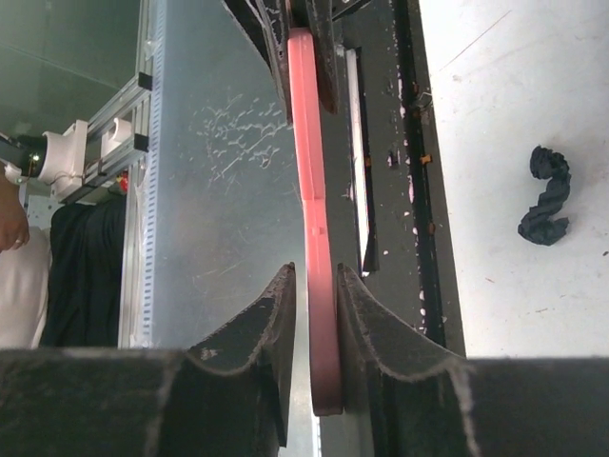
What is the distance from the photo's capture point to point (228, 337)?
0.284 ft

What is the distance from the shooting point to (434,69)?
0.352 metres

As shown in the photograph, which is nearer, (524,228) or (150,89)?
(524,228)

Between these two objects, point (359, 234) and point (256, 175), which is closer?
point (359, 234)

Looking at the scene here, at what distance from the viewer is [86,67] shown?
1.491m

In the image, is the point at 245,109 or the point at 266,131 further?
the point at 245,109

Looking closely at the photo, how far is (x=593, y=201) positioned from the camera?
0.841 feet

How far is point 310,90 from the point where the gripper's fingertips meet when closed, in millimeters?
70

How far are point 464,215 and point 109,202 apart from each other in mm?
893

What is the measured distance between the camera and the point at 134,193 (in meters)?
0.749

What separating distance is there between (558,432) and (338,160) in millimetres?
389

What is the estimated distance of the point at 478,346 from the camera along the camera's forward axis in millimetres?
295

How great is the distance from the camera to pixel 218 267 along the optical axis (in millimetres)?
534

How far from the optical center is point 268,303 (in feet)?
0.356

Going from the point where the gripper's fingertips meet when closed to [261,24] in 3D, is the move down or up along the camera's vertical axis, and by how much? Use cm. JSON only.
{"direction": "up", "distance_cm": 11.2}

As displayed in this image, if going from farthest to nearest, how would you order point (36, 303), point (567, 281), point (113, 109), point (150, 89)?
1. point (36, 303)
2. point (113, 109)
3. point (150, 89)
4. point (567, 281)

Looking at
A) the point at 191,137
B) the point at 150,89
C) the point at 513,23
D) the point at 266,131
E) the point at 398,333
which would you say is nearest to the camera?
the point at 398,333

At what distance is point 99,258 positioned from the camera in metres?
0.930

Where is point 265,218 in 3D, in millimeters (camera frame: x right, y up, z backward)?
(-45, 12, -480)

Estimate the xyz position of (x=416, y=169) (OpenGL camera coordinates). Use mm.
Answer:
(98, 51, -355)

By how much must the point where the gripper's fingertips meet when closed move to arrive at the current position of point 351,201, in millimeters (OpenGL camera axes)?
(41, 43, -243)

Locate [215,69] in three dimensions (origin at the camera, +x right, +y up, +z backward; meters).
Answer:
(-0.131, 0.236, -0.610)

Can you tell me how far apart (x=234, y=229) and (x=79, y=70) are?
1.351 metres

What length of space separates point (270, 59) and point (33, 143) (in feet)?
3.019

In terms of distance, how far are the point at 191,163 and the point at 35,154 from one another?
1.642 ft

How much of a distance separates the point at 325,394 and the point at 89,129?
99.8cm

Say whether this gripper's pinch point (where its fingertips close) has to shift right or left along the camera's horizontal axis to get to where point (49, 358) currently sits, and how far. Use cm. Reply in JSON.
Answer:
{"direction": "left", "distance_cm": 2.6}
